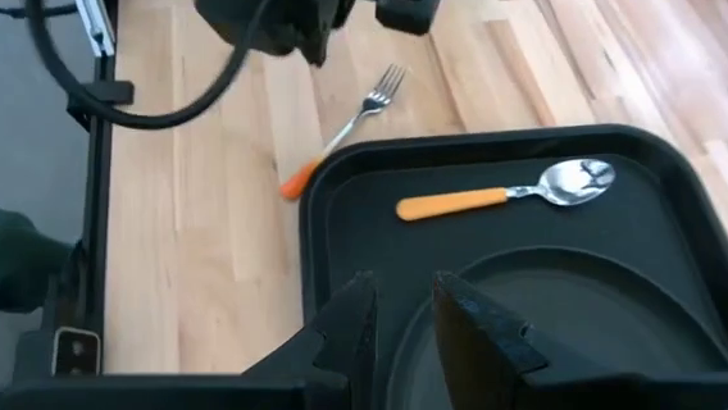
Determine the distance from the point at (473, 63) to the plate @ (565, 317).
27.3 cm
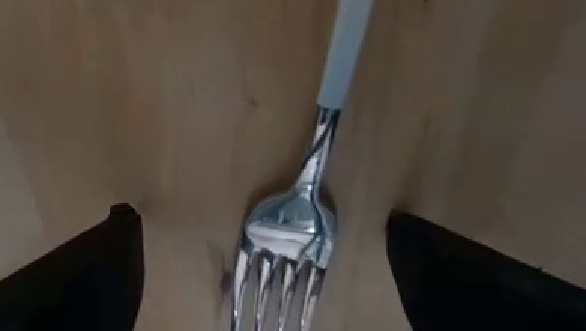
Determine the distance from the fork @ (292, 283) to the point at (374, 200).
3.2 cm
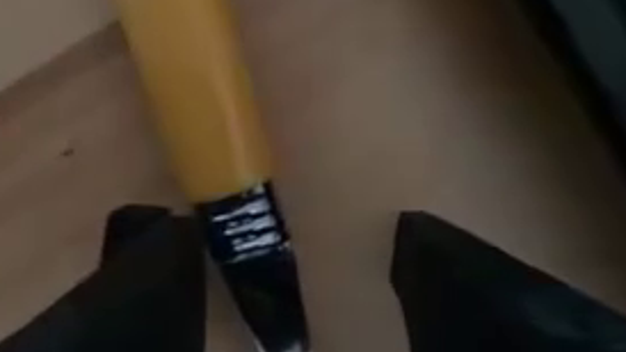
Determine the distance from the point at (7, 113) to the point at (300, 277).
5.1 cm
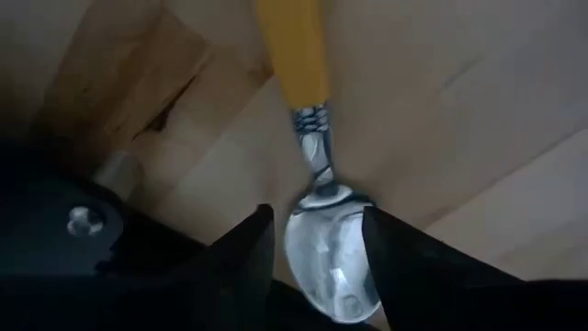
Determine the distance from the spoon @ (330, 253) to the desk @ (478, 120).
7.6 cm
